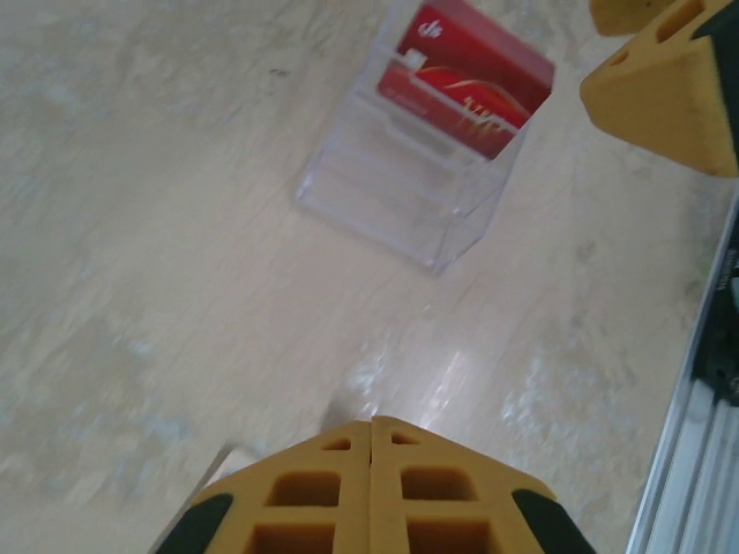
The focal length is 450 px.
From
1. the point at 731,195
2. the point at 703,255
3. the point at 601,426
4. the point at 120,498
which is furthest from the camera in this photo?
the point at 731,195

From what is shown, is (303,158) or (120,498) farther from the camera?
(303,158)

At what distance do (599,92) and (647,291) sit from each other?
303 mm

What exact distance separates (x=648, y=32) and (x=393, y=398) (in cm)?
21.7

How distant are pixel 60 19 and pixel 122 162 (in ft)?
0.281

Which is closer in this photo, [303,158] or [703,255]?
[303,158]

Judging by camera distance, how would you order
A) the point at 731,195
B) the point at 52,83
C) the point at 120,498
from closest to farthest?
1. the point at 120,498
2. the point at 52,83
3. the point at 731,195

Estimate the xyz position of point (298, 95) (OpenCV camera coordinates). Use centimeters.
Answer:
(-4.2, -11.3, 28.3)

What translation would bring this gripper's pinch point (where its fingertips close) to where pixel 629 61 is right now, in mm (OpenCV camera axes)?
(61, -84, 11)

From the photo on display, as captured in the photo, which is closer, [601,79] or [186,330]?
[601,79]

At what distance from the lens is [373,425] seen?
8.7 centimetres

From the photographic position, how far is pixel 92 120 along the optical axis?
0.785 feet

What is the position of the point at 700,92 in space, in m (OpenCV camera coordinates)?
(0.069, -0.037, 0.091)

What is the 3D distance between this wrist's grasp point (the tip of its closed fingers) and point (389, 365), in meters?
0.181

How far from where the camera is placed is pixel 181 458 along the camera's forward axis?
22.6 centimetres

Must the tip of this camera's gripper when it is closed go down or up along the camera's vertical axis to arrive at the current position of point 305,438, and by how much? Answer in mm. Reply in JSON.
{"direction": "down", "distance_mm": 57}

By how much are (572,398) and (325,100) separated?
264 millimetres

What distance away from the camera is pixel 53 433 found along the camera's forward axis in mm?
210

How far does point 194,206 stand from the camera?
0.250 metres

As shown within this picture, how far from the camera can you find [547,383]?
0.310 meters

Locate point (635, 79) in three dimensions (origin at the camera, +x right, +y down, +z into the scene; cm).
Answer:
(6.2, -4.4, 10.1)

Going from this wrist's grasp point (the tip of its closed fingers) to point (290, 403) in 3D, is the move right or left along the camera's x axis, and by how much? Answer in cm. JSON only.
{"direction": "left", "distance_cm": 4.2}

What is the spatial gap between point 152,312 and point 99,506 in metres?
0.094

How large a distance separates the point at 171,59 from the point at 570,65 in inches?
12.27

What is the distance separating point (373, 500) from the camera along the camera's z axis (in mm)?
62

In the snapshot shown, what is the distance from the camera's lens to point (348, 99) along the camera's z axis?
0.966 ft

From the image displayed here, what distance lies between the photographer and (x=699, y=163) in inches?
4.06
